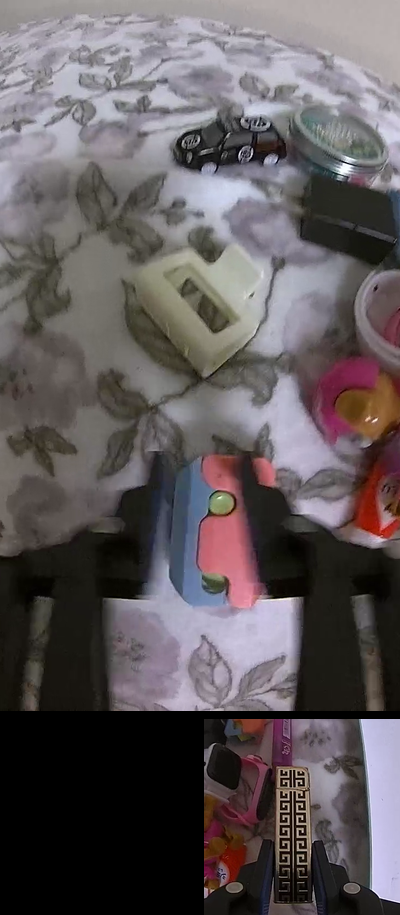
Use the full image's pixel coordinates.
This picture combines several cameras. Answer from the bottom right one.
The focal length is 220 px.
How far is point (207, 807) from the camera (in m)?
0.150
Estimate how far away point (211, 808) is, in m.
0.150
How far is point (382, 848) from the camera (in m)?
0.148
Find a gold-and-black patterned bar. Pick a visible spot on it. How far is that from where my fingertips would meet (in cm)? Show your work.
Where the fingertips would meet: pixel (291, 848), depth ≈ 12.9 cm
Gold-and-black patterned bar: pixel (292, 834), depth ≈ 11.4 cm
Forward = object depth - fingertip depth = 11.4 - 12.9 = -1.5 cm
Right of the fingertips ≈ 0.0 cm
Down from the fingertips ≈ -1.3 cm
Total distance = √(forward² + right² + down²) = √((-1.5)² + 0.0² + (-1.3)²) = 2.0 cm
